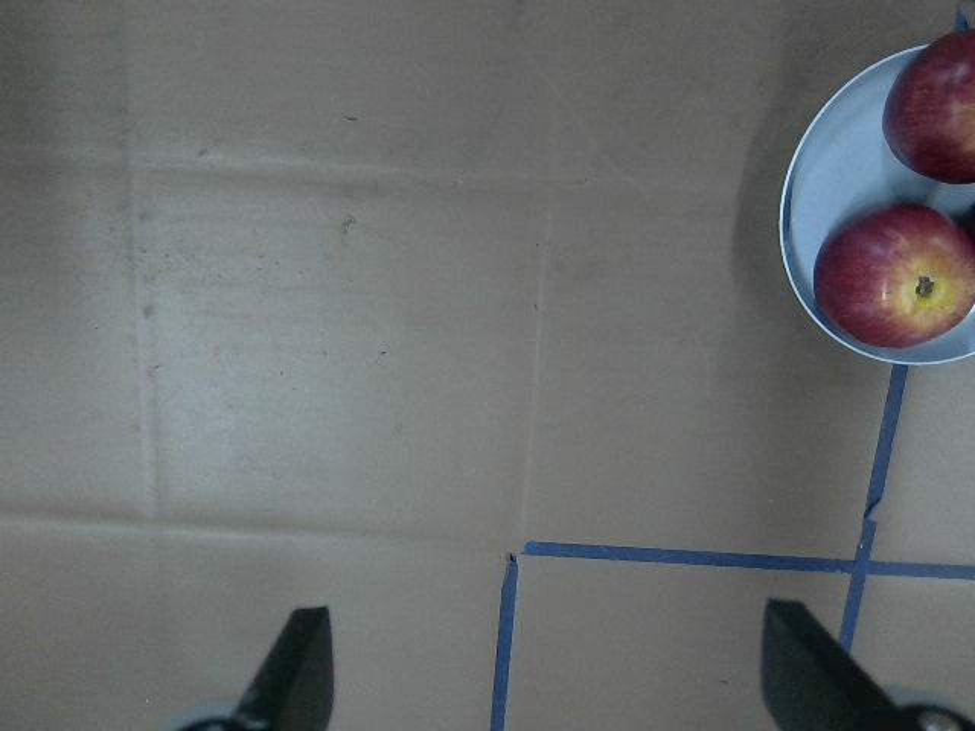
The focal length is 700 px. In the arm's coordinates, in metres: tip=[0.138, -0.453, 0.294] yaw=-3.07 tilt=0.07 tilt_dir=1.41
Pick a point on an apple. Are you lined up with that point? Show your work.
Apple: at (895, 270)
Spot straight below the gripper: (518, 382)
Gap right in the image ~ 0.194 m
Gap up in the image ~ 0.071 m
Image right, in the arm's axes = (cos(yaw), sin(yaw)) = (cos(-3.07), sin(-3.07)) = (-0.997, -0.072)
Image up, in the arm's axes = (-sin(yaw), cos(yaw)) = (0.072, -0.997)
Move = gap right * image right + gap up * image up = 0.194 * (-0.997, -0.072) + 0.071 * (0.072, -0.997) = (-0.188, -0.085) m
Goal = tip + move = (0.138, -0.453) + (-0.188, -0.085) = (-0.050, -0.538) m
Length of the move = sqrt((-0.188)**2 + (-0.085)**2) = 0.206 m
Lined up (within 0.02 m)? 0.206 >= 0.02, so no
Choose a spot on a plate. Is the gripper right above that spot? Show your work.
Plate: at (844, 171)
Spot straight below the gripper: (518, 382)
Gap right in the image ~ 0.194 m
Gap up in the image ~ 0.127 m
Image right, in the arm's axes = (cos(yaw), sin(yaw)) = (cos(-3.07), sin(-3.07)) = (-0.997, -0.072)
Image up, in the arm's axes = (-sin(yaw), cos(yaw)) = (0.072, -0.997)
Move = gap right * image right + gap up * image up = 0.194 * (-0.997, -0.072) + 0.127 * (0.072, -0.997) = (-0.184, -0.141) m
Goal = tip + move = (0.138, -0.453) + (-0.184, -0.141) = (-0.046, -0.594) m
Length of the move = sqrt((-0.184)**2 + (-0.141)**2) = 0.232 m
Lined up (within 0.02 m)? 0.232 >= 0.02, so no
